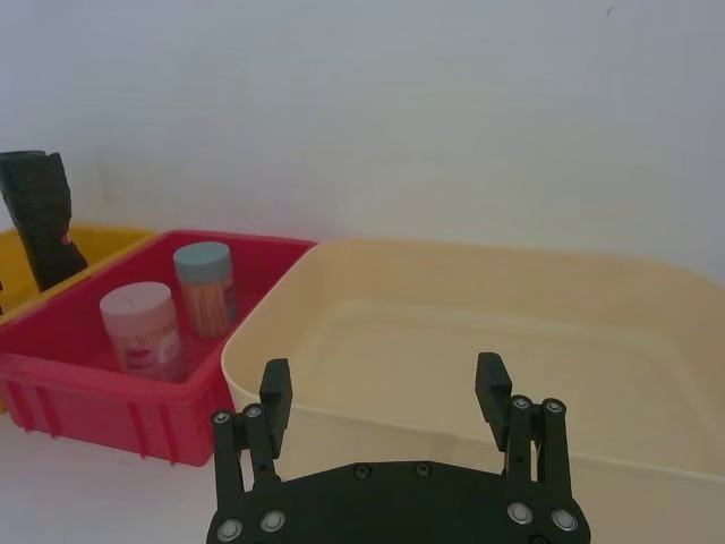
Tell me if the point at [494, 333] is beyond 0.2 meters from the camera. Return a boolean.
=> true
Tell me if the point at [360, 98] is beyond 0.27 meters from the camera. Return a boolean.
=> true
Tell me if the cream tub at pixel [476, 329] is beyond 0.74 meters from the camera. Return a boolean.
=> false
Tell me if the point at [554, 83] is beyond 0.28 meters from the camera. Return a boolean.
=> true
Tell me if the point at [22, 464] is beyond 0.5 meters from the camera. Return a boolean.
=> false
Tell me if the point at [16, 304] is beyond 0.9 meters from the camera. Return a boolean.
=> false
